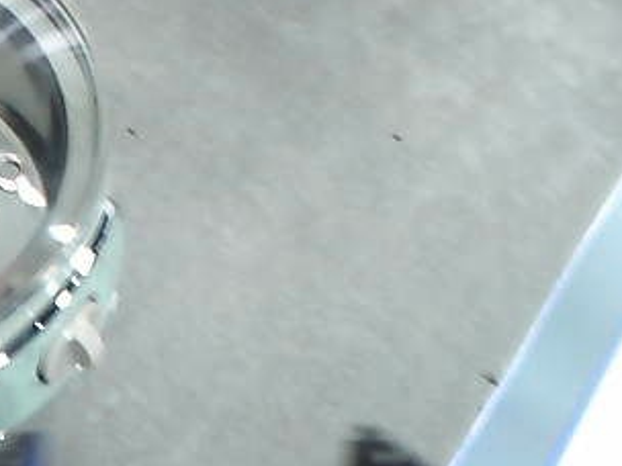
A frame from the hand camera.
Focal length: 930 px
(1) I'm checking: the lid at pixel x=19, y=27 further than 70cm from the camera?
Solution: no
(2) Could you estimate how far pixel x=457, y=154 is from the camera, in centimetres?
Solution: It's roughly 59.0cm from the lens.
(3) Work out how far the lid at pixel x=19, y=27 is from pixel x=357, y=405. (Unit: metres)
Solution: Close to 0.253m.
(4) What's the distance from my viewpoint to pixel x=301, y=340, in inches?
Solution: The camera is 19.7in from pixel x=301, y=340.
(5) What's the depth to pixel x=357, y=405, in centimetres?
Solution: Depth: 48.9cm.
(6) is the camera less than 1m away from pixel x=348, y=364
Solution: yes
